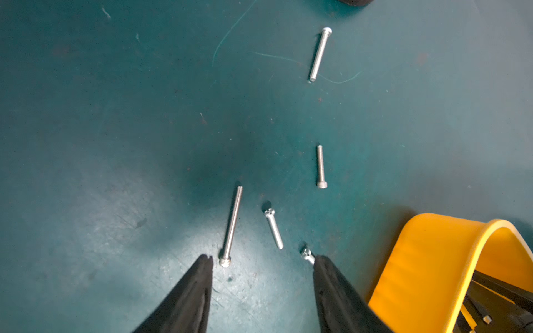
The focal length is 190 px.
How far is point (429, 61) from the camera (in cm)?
21.1
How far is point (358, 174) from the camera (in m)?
0.181
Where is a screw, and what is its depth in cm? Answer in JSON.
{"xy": [326, 31], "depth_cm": 15.8}
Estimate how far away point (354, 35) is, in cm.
17.3
